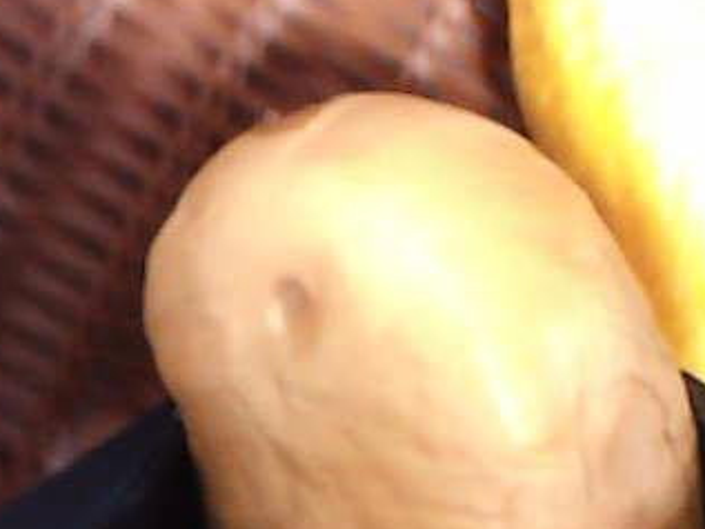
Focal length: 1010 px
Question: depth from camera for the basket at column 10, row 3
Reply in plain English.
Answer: Looking through the camera, the basket at column 10, row 3 is about 15.0 centimetres away.

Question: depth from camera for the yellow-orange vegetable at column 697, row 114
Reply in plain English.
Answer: Looking through the camera, the yellow-orange vegetable at column 697, row 114 is about 13.7 centimetres away.

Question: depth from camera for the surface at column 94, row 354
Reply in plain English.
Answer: Looking through the camera, the surface at column 94, row 354 is about 16.1 centimetres away.

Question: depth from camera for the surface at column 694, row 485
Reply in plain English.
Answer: Looking through the camera, the surface at column 694, row 485 is about 10.7 centimetres away.

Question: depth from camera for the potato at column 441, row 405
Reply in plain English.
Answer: Looking through the camera, the potato at column 441, row 405 is about 9.0 centimetres away.

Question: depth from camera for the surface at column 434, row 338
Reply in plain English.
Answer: Looking through the camera, the surface at column 434, row 338 is about 8.9 centimetres away.

